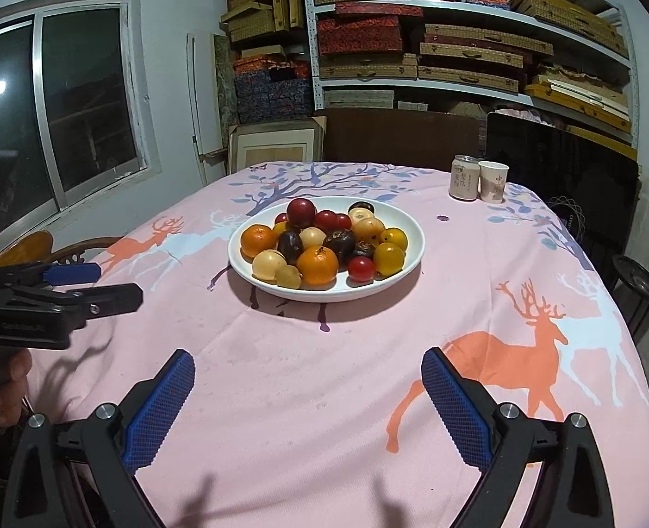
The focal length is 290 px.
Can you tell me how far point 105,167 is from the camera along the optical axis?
108.7 cm

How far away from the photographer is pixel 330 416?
191mm

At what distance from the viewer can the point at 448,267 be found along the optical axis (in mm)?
349

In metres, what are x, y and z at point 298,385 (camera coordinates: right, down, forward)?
(-0.021, 0.100, 0.219)

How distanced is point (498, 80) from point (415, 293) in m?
1.388

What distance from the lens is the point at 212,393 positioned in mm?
209

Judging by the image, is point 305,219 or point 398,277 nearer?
point 398,277

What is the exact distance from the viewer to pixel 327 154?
1.514 metres

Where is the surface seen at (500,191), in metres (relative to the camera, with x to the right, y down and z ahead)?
(0.386, -0.160, 0.525)

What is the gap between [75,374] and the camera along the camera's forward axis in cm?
19.5

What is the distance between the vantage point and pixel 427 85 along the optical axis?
1.167m

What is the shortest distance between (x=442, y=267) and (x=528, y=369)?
0.178 m

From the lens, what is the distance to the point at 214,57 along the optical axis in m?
1.358

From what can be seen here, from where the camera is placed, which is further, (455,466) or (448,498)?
(455,466)

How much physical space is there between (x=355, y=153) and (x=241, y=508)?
1546mm

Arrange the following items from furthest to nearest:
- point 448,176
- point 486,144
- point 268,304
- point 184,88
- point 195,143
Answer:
point 195,143, point 184,88, point 486,144, point 448,176, point 268,304

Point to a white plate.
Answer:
(414,244)

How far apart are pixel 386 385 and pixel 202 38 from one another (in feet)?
6.406
